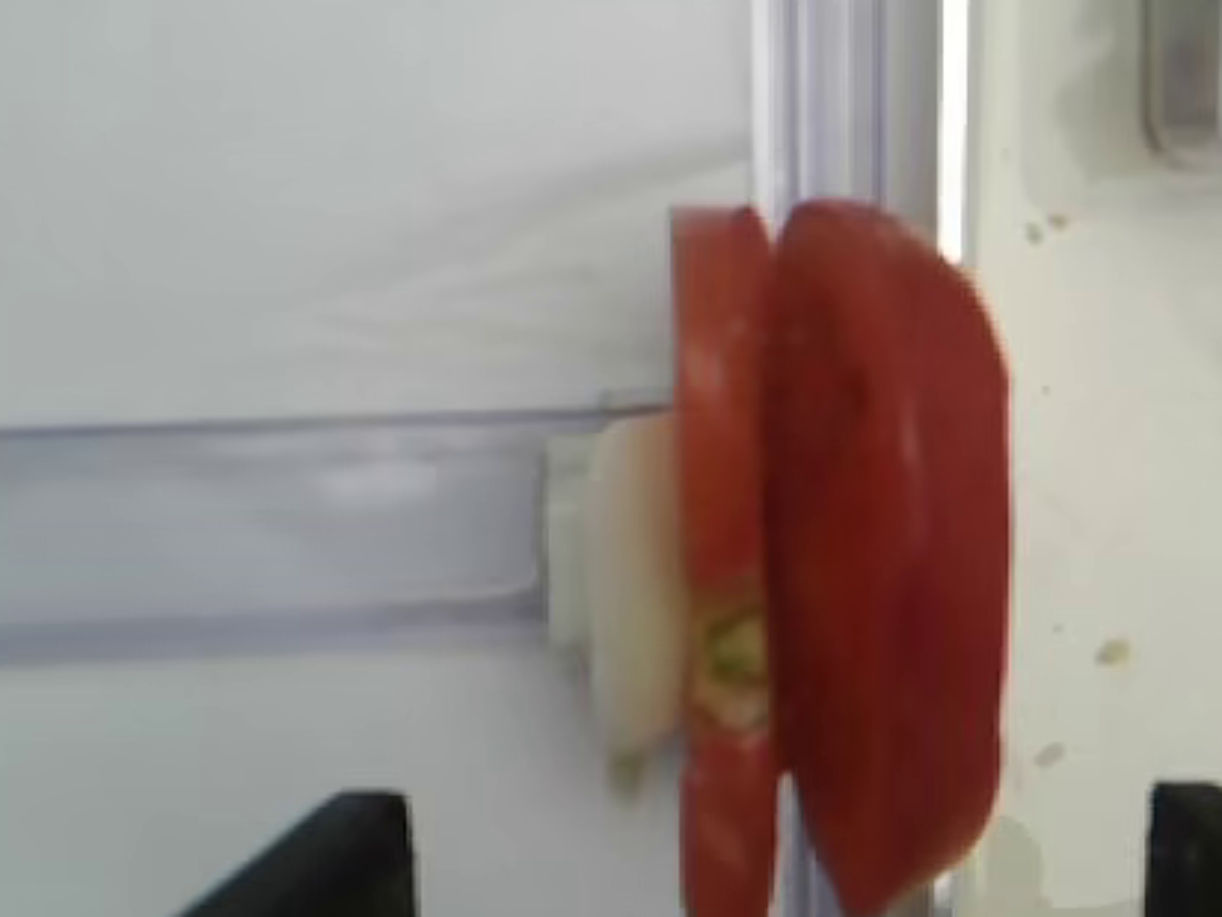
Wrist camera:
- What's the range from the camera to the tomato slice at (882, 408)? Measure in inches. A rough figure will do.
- Approximately 6 in.
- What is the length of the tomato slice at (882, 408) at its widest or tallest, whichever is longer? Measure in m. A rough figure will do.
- About 0.08 m.
